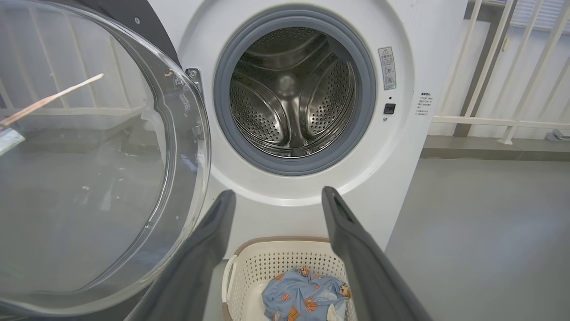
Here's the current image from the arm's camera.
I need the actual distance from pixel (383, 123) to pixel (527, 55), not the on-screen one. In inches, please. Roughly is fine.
52 inches
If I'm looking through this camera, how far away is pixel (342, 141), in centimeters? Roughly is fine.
It's about 49 centimeters away.
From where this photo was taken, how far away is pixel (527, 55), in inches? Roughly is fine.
Approximately 42 inches.
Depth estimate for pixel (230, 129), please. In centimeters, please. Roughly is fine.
Its depth is about 45 centimeters.
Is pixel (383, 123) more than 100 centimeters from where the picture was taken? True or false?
False.
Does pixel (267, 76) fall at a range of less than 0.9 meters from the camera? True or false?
True.
